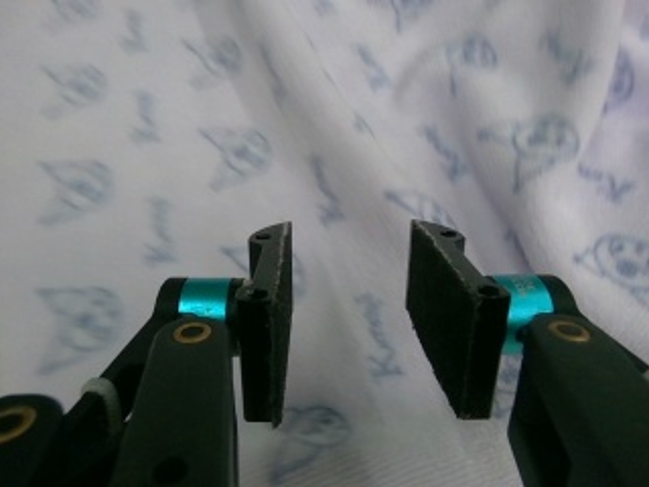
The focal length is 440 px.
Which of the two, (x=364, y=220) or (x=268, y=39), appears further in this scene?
(x=268, y=39)

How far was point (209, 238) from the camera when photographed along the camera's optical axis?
0.152m

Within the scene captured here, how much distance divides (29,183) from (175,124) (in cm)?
5.9

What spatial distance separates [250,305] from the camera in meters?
0.073

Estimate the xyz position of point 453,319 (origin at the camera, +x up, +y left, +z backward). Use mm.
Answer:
(-14, -24, -84)

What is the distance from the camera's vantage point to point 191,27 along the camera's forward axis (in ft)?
0.665

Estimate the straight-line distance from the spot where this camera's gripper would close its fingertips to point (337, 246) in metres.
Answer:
0.040

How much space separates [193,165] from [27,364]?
0.086m

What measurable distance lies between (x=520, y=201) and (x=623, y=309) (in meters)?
0.047

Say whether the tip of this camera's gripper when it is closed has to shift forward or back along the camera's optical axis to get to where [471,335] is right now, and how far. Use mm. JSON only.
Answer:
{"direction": "back", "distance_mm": 36}

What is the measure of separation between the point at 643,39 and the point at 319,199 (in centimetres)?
17.0

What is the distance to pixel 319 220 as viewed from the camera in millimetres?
156

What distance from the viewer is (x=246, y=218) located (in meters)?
0.156

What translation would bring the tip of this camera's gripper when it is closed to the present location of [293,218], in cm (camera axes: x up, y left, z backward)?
(1.5, 1.5, -4.4)

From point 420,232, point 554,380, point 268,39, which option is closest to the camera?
point 554,380

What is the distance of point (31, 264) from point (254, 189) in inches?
3.18

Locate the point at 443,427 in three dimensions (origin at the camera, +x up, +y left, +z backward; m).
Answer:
(-0.051, -0.033, -0.124)

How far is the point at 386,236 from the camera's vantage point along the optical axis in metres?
0.154

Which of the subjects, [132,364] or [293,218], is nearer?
[132,364]

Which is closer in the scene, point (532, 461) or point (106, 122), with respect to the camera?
point (532, 461)

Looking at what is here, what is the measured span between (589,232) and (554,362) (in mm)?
112

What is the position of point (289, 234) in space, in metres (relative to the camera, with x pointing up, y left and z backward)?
(0.002, 0.009, -0.107)

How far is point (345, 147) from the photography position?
0.563 feet

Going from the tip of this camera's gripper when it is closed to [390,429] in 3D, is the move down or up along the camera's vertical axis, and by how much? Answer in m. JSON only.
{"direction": "down", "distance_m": 0.047}

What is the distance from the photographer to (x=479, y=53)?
198 mm

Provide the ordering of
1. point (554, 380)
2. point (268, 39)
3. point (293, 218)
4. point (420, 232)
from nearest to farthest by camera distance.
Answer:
point (554, 380) < point (420, 232) < point (293, 218) < point (268, 39)

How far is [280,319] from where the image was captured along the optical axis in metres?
0.082
